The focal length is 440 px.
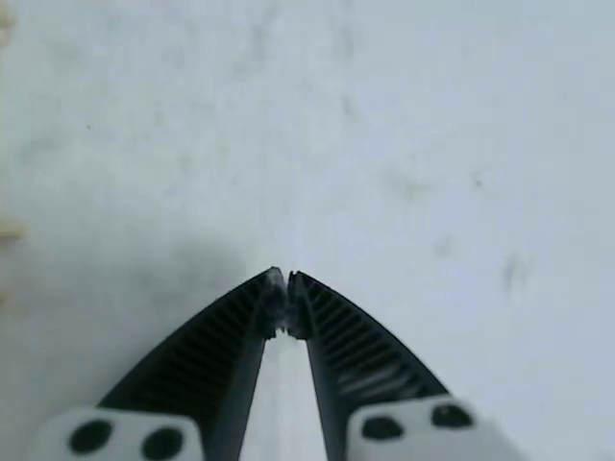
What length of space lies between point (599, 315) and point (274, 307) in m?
0.154

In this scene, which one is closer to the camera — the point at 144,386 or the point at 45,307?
the point at 144,386

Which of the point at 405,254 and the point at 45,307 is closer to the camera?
the point at 45,307

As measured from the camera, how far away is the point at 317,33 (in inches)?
6.24

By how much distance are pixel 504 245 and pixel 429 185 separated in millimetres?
41

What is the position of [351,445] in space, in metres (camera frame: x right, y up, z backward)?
(0.008, -0.038, -0.075)

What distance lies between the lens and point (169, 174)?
136mm

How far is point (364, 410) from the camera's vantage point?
0.263 feet

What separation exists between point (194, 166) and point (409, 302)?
0.089 metres

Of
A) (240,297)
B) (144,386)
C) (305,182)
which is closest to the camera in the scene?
(144,386)

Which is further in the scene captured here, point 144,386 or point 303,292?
point 303,292

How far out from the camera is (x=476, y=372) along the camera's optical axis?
0.166 m

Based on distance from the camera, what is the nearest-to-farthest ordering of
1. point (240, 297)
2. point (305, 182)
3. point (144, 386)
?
point (144, 386), point (240, 297), point (305, 182)

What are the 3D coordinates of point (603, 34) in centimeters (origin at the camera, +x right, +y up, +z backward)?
(14.6, 9.2, -21.1)

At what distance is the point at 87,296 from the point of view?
0.413 feet

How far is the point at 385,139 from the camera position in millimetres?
163

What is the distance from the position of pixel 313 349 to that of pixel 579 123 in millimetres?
172

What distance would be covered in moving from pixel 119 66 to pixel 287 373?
0.110 m

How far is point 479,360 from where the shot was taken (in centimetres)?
16.6

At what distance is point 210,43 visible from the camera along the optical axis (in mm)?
145

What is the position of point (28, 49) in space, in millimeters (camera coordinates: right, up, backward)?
(-80, 51, -127)

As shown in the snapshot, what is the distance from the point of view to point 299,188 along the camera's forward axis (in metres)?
0.150

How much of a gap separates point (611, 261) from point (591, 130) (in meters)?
0.060
